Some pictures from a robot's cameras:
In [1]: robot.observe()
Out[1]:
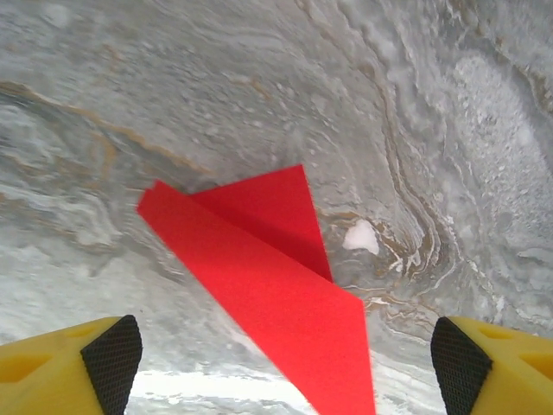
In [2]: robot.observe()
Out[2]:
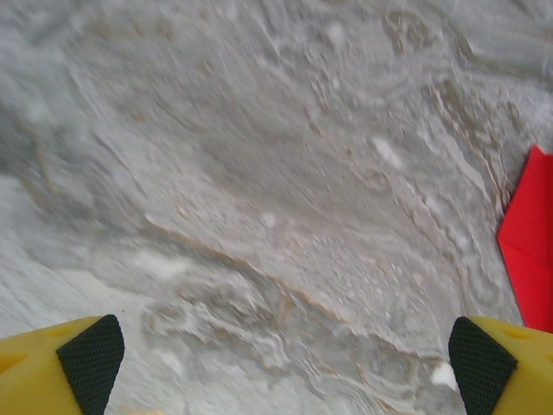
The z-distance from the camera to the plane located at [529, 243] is two hundred ninety millimetres.
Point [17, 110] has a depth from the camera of two hundred thirty millimetres.
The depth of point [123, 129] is two hundred forty-two millimetres.
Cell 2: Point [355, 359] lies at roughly two hundred forty-six millimetres from the camera.
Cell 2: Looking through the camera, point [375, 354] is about two hundred forty-nine millimetres away.
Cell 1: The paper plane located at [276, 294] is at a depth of one hundred sixty-seven millimetres.
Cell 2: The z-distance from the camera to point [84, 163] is two hundred thirty-three millimetres.
